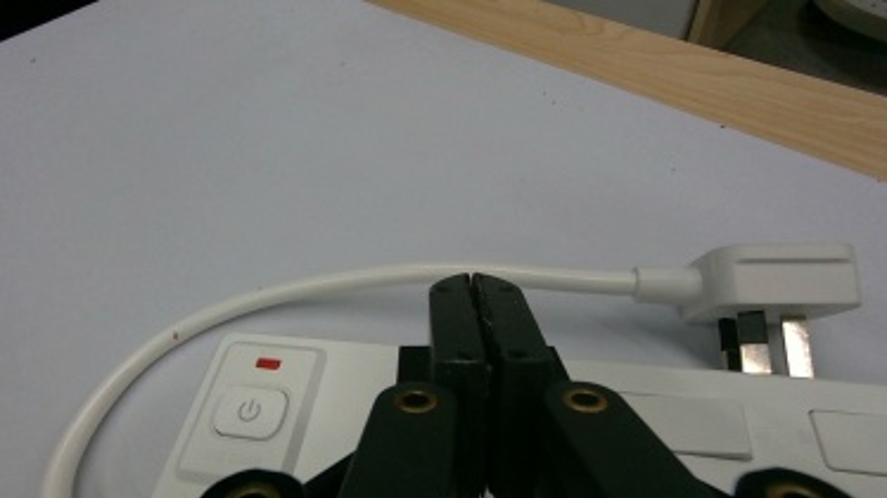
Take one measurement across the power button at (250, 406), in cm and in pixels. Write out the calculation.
Real span ≈ 1.3 cm
Opposite edges: (247, 438), (253, 386)
Apparent span = sqrt((253 - 247)^2 + (438 - 386)^2) = 52 px
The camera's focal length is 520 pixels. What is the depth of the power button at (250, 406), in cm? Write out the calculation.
Distance from the camera = focal length * real span / apparent span = 520 * 1.3 / 52 = 13.0 cm
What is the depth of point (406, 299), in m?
0.178
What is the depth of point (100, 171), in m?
0.244
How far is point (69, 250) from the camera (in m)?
0.212
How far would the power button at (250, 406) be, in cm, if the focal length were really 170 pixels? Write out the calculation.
Distance from the camera = focal length * real span / apparent span = 170 * 1.3 / 52 = 4.2 cm
